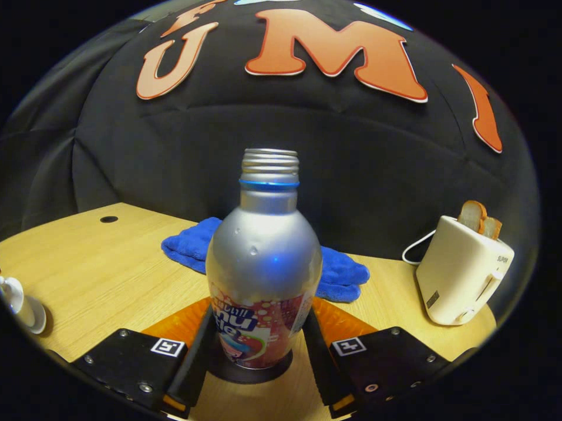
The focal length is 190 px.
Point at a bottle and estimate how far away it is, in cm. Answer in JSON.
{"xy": [265, 248], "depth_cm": 7.6}
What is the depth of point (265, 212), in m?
0.081
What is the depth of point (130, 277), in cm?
22.0
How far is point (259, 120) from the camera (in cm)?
30.9
